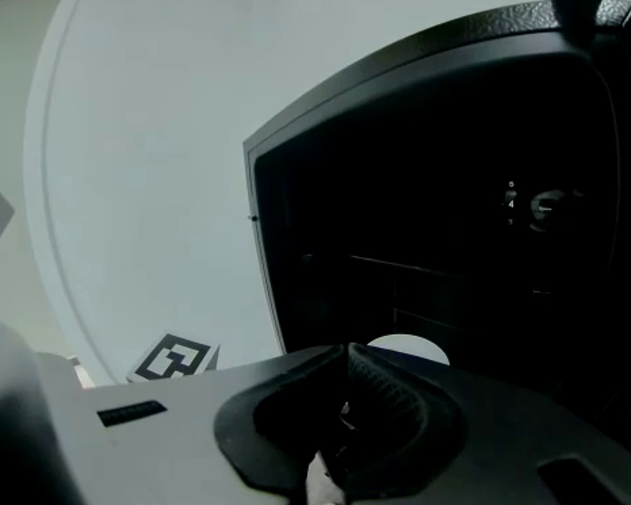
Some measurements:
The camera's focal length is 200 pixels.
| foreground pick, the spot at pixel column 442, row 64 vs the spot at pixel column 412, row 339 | The spot at pixel column 442, row 64. |
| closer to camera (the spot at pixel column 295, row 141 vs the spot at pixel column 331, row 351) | The spot at pixel column 331, row 351. |
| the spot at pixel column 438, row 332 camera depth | 42.6cm. |
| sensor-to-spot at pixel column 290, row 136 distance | 18.2cm. |
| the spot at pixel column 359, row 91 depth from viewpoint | 11.2cm. |
